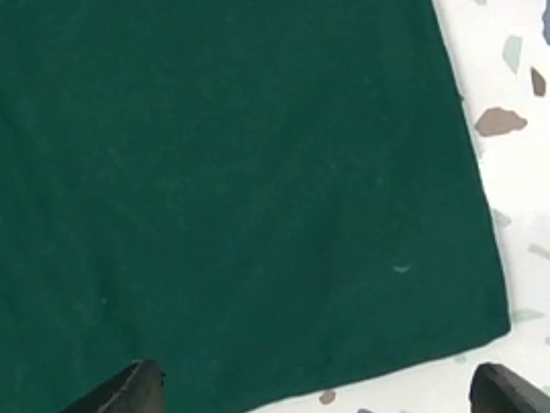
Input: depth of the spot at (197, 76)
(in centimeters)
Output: approx. 33.9 centimeters
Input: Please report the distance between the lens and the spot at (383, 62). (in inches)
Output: approx. 13.0 inches
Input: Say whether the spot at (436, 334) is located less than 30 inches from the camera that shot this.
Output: yes
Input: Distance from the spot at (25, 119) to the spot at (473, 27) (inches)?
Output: approx. 7.4 inches
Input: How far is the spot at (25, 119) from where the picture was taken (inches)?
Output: approx. 13.7 inches
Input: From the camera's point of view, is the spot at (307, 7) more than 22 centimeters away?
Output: yes
